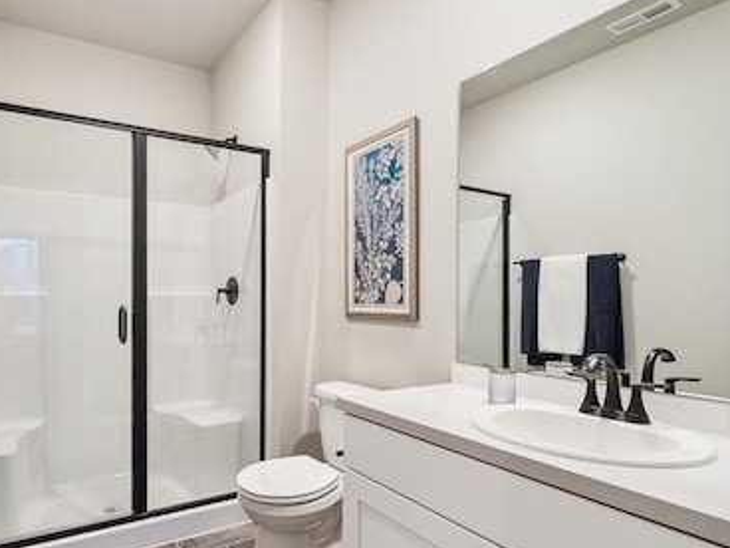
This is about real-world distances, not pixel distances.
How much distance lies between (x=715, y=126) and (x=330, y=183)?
1.56m

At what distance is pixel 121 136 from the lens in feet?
6.92

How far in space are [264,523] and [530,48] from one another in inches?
71.7

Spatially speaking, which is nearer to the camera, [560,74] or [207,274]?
[560,74]

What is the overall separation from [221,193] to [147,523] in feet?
5.37

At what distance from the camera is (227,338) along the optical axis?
2.41 metres

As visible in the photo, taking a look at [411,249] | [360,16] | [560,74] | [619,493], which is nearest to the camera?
[619,493]

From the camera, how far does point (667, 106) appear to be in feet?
4.74

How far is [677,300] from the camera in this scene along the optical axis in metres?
1.39

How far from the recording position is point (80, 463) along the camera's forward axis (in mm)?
1934

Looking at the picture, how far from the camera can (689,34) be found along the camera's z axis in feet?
4.68

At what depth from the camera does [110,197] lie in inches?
81.6

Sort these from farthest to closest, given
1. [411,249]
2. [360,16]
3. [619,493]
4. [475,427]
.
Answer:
1. [360,16]
2. [411,249]
3. [475,427]
4. [619,493]

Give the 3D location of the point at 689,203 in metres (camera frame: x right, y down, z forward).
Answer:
(0.77, -0.16, 1.39)

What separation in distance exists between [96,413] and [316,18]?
2.25 m

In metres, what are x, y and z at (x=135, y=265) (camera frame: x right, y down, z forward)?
(-1.09, -0.04, 2.10)

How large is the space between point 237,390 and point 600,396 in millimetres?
1630

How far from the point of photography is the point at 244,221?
2.49 m

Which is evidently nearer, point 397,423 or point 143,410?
point 397,423

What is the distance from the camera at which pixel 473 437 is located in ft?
3.72

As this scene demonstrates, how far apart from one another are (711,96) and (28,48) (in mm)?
3058

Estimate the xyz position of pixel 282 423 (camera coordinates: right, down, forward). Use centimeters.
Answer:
(-44, 77, 237)

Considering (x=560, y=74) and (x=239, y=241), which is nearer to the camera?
(x=560, y=74)
